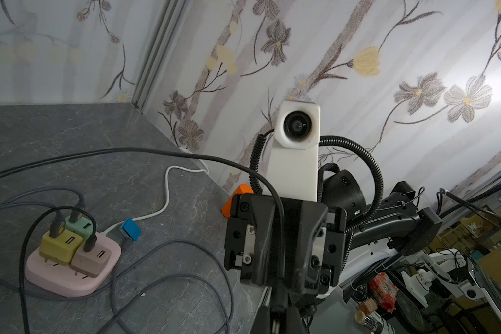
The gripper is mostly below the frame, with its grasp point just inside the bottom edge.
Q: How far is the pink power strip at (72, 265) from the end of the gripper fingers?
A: roughly 39.7 cm
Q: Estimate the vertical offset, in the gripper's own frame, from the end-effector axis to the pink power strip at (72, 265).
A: down 15.5 cm
